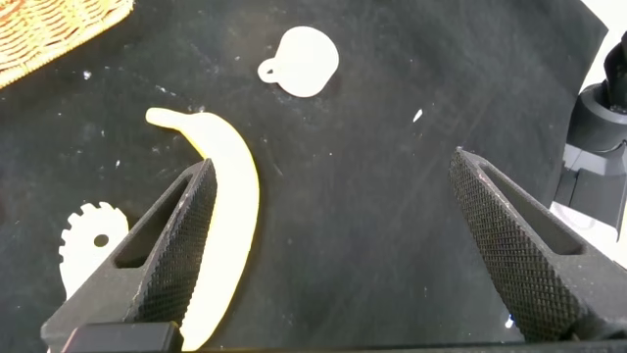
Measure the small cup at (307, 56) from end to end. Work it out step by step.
Actual span ≈ 6.4 cm
Edges: (282, 87), (325, 34)
Apparent span = √((325 − 282)² + (87 − 34)²) = 68 px
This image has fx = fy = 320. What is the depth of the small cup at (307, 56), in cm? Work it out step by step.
Distance = focal length × actual span / apparent span = 320 × 6.4 / 68 = 30.1 cm
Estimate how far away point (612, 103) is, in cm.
43.6
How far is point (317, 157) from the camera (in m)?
0.298
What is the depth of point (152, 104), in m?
0.262
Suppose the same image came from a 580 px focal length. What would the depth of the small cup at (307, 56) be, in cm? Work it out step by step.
Distance = focal length × actual span / apparent span = 580 × 6.4 / 68 = 54.6 cm
